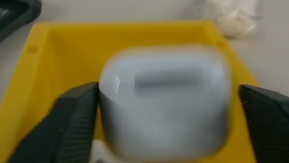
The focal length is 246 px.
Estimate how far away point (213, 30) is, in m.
0.19
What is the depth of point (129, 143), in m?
0.09
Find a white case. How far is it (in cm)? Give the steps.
Location: (166, 102)
Edge pixels: (103, 110), (231, 98)
Size in the image = √((231 - 103)² + (110 - 98)²) = 129 px
Real size ≈ 4.8 cm
Distance from the camera = focal length × real size / size in the image = 246 × 4.8 / 129 = 9.2 cm
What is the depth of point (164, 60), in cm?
8.9
